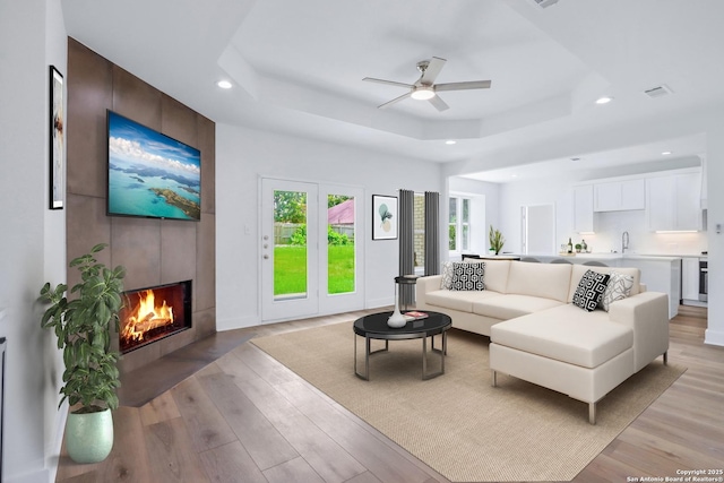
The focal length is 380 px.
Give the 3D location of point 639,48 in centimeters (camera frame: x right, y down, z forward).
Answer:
(209, -145, 282)

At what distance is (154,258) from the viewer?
11.8 ft

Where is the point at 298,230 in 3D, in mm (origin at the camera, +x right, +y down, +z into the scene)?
(-892, -158, 5238)

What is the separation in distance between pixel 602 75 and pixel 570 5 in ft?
4.32

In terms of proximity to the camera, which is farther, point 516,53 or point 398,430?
point 516,53

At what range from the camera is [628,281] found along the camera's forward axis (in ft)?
11.1

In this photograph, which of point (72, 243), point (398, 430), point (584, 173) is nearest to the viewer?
point (398, 430)

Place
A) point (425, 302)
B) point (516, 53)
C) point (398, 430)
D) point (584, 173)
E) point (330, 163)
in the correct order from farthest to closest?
point (584, 173) → point (330, 163) → point (425, 302) → point (516, 53) → point (398, 430)

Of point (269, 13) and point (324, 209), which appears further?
point (324, 209)

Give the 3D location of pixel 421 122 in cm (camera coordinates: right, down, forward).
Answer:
(84, -168, 532)

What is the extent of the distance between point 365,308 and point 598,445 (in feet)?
13.6

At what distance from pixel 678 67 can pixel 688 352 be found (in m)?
2.72

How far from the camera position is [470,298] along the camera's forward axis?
428cm

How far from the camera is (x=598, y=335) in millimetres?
2617

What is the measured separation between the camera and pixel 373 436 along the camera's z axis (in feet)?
7.33

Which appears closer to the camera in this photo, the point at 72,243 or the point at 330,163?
the point at 72,243

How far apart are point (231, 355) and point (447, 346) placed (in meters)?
2.21

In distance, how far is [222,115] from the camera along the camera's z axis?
171 inches

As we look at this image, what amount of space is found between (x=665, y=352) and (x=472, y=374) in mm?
1799

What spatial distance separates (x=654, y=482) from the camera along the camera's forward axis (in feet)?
5.87

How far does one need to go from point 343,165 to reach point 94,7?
367cm

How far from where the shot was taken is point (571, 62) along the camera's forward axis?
140 inches

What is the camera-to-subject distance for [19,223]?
1.74m
